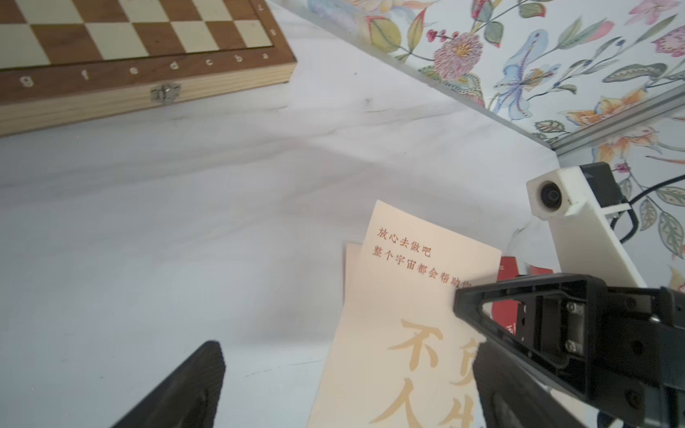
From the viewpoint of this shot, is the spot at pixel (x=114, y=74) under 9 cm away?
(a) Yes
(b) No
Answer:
(b)
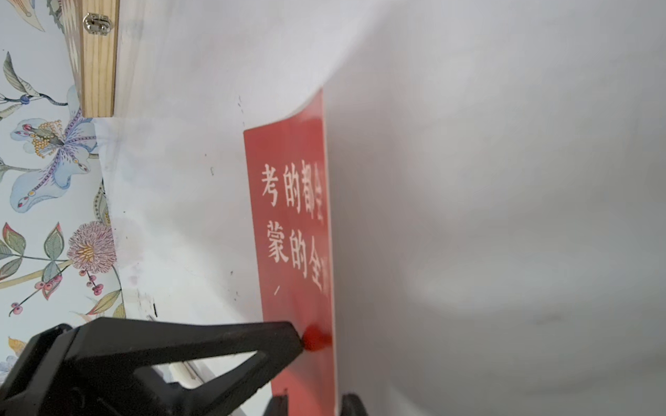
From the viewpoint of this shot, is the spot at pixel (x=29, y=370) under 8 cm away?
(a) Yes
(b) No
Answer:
(b)
